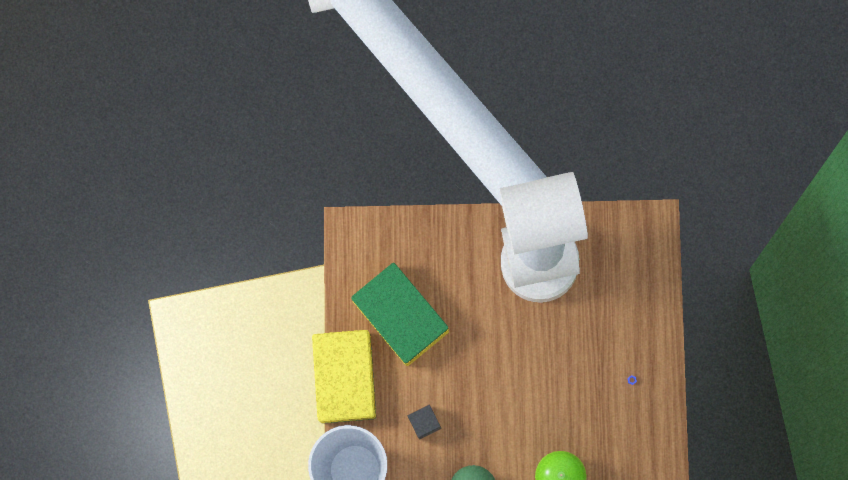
Prompt: How far is it from the sponge at (400, 314) over to the block at (424, 422)?
Response: 13 cm

Prompt: is the block at (424, 422) further away than 100 cm from cam
Response: yep

Prompt: Checking: how far is point (447, 120) from my camera right now?
Response: 205 cm

